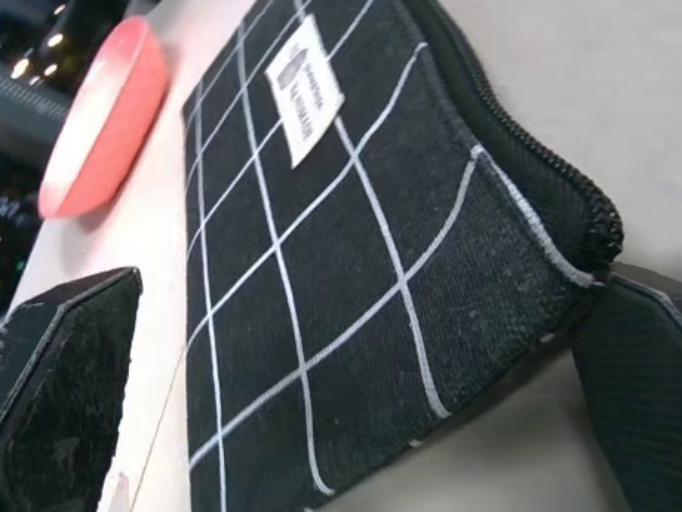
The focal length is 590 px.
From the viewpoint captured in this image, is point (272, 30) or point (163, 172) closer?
point (272, 30)

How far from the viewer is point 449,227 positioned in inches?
4.06

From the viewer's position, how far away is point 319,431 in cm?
12.1

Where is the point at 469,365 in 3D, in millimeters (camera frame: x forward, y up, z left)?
(94, -17, -20)

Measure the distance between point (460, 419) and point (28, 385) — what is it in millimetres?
74

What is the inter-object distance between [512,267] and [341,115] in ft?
0.240

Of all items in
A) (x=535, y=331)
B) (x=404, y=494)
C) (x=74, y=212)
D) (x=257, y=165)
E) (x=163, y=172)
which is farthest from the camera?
(x=74, y=212)

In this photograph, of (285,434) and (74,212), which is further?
(74,212)

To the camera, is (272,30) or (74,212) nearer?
(272,30)

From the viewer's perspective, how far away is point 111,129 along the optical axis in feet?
1.138

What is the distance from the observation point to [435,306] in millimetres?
102

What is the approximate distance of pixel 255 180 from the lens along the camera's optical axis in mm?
180

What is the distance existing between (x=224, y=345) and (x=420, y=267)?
8.0 centimetres

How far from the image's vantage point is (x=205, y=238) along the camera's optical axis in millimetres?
203

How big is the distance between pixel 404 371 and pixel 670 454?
43 mm

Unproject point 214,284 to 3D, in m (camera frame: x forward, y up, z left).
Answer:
(0.184, -0.009, 0.040)

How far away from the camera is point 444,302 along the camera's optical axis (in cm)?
10.1

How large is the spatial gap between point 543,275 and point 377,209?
44 mm

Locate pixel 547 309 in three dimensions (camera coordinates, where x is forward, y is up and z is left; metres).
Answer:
(0.086, -0.008, -0.029)

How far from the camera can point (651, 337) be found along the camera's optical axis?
74 millimetres

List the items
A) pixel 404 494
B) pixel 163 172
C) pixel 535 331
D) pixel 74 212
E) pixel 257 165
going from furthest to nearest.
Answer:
pixel 74 212
pixel 163 172
pixel 257 165
pixel 404 494
pixel 535 331

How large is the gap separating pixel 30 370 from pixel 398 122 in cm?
8.7

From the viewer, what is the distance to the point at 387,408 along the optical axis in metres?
0.106
